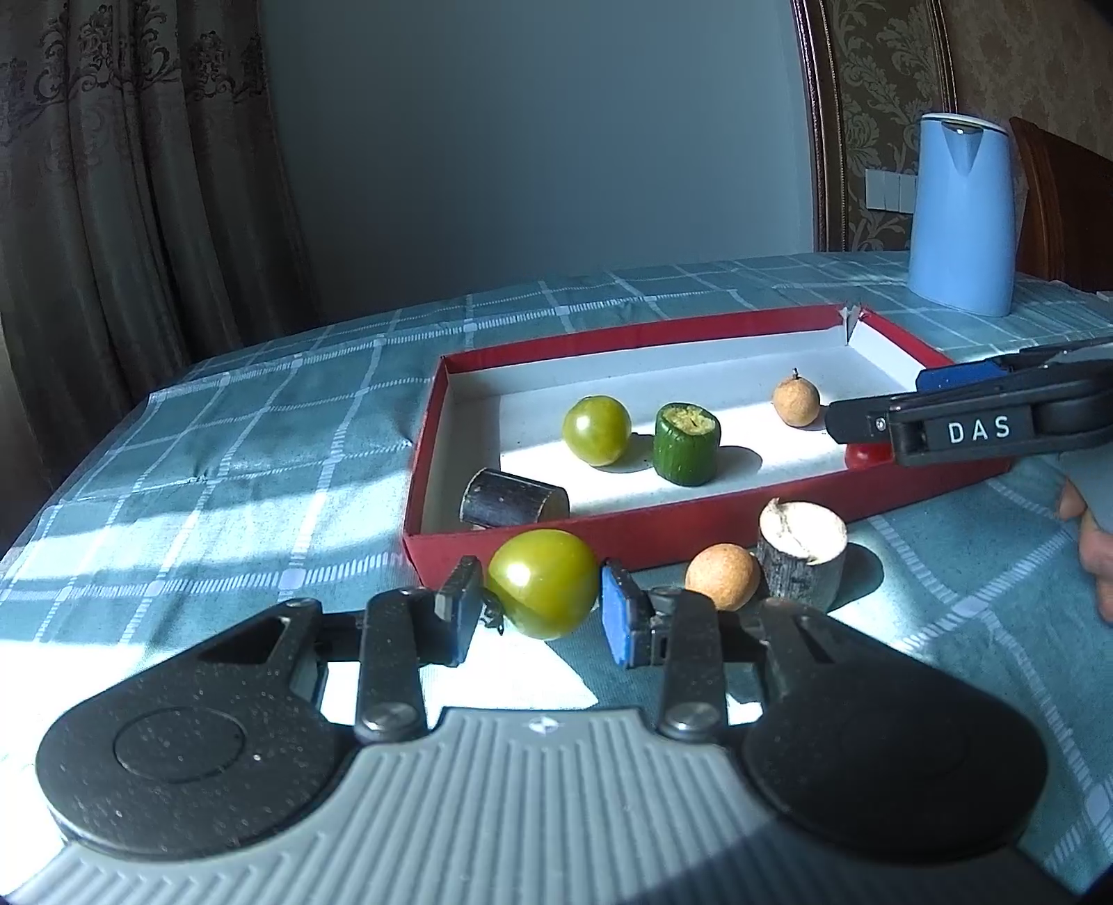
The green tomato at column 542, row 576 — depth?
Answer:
139 mm.
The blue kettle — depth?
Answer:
393 mm.
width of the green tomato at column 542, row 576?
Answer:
30 mm.
